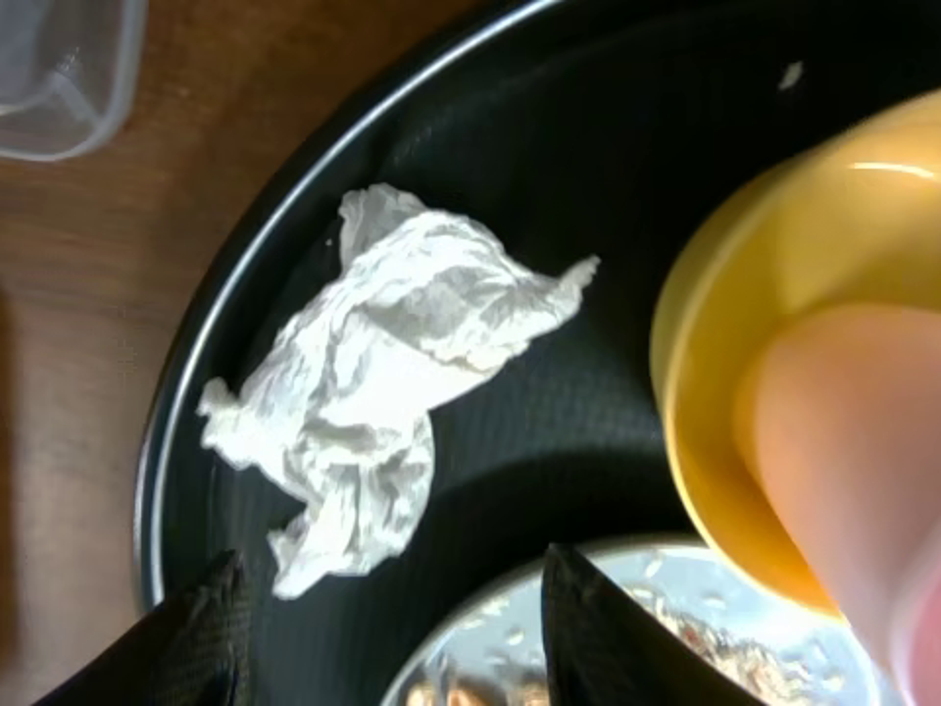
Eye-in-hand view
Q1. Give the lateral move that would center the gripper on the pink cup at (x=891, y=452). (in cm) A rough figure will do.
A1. 9 cm right

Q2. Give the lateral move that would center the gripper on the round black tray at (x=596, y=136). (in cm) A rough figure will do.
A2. 5 cm right

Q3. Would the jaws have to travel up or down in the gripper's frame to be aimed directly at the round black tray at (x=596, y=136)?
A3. Up

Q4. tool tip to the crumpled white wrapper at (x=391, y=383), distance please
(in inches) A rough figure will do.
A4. 3 in

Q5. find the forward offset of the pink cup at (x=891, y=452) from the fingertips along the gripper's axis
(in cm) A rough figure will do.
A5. 2 cm

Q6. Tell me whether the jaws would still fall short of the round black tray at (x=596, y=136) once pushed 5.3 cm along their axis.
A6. Yes

